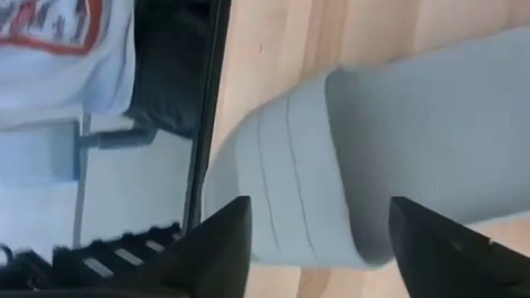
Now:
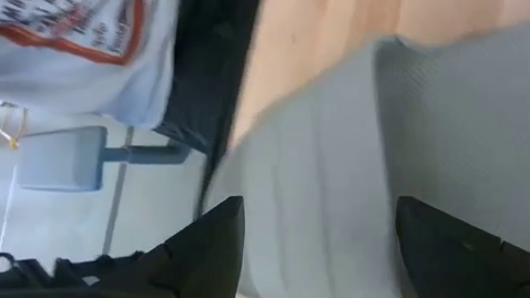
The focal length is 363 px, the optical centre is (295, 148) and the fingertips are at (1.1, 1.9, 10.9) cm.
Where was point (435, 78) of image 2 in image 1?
[372, 93]
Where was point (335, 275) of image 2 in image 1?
[310, 238]
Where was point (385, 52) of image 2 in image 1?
[333, 82]
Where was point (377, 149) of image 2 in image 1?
[332, 152]
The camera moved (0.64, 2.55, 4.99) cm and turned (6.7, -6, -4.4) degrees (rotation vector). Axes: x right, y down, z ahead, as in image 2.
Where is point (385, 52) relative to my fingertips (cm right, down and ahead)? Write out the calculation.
Same point in image 1: (333, 82)
Lens distortion: small
Corrected for the turn = (333, 82) rotated by (-6.7, 6, 4.4) degrees = (375, 129)
Shift in y = 129 - 52 = 77 px
Pixels from centre = 129 - 148 = -19 px
Depth = (focal length * move down - pixels from centre * move ahead) / shift = (363 * 2.55 - (-19) * 4.99) / 77 = (925.65 - (-94.81)) / 77 = 1020.46 / 77 = 13.3 cm
Right of the camera = (x - centre x) * depth / focal length = (385 - 295) * 13.3 / 363 = 3.3 cm
Down from the camera = (y - centre y) * depth / focal length = (52 - 148) * 13.3 / 363 = -3.5 cm
From the fingertips = (right, down, depth) - fingertips = (3.3, -3.5, 13.3) - (1.1, 1.9, 10.9) = (2.2, -5.4, 2.4) cm
Is that point where the fingertips would close? no
